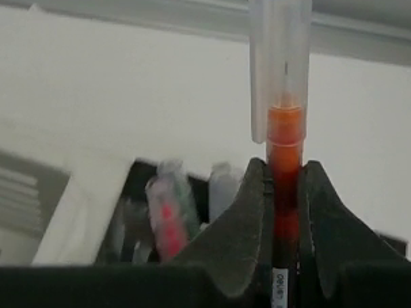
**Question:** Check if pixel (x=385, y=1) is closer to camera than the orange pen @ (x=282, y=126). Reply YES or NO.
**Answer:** NO

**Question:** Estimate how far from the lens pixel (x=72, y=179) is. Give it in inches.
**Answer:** 7

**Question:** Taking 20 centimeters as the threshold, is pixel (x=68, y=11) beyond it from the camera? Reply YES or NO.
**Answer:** YES

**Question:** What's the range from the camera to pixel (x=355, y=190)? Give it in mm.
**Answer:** 351

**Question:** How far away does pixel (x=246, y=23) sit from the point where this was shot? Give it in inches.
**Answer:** 16

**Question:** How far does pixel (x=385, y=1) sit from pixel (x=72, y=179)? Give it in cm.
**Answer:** 35

